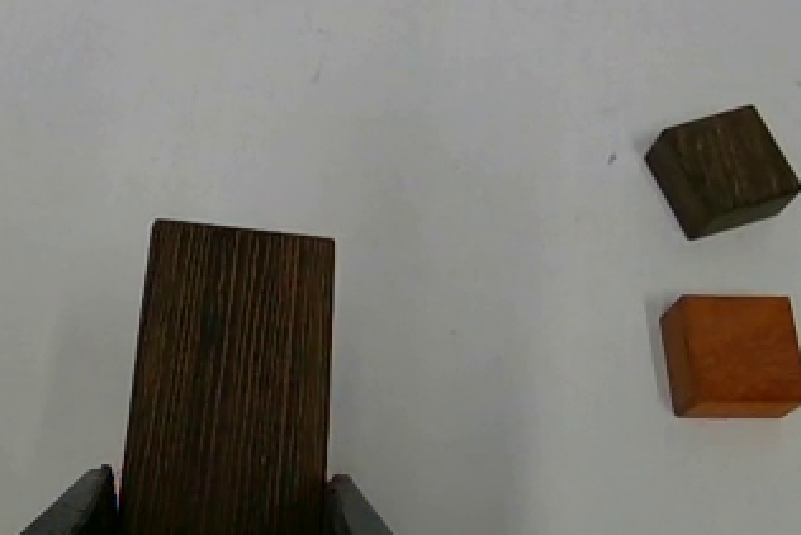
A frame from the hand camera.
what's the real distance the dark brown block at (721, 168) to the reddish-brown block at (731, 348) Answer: Around 5.5 cm
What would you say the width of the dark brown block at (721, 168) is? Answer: Around 3.3 cm
